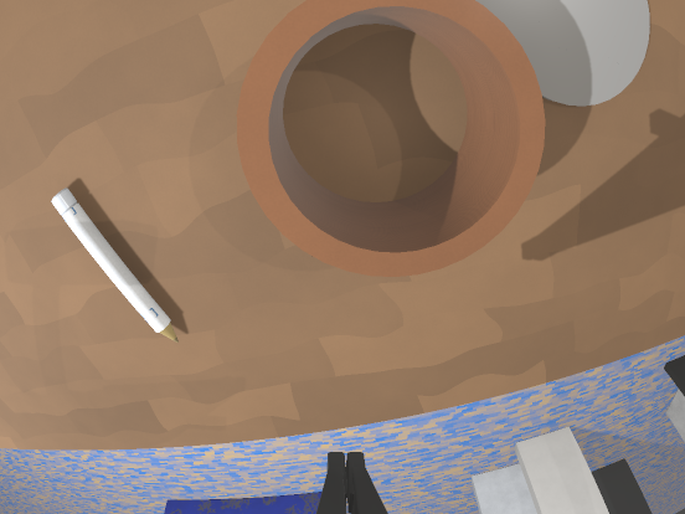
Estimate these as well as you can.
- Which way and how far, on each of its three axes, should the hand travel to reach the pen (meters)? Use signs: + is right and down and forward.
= (-0.109, -0.054, 0.066)
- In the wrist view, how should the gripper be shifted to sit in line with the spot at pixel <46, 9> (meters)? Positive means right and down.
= (-0.128, -0.177)
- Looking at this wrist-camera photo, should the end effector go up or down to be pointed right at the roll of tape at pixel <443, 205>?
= up
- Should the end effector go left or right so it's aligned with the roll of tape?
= right
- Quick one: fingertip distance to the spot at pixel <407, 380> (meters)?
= 0.112
